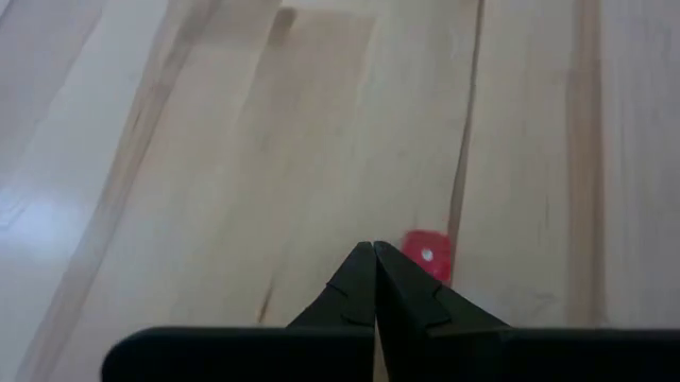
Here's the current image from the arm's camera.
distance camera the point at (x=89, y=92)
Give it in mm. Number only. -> 138
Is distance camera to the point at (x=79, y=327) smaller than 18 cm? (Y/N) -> Y.
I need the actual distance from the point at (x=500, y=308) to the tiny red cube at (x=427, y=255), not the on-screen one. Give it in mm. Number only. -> 25
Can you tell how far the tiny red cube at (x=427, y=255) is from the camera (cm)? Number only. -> 10.2
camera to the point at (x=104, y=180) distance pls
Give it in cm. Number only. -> 12.4
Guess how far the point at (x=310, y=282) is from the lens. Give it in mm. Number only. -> 106
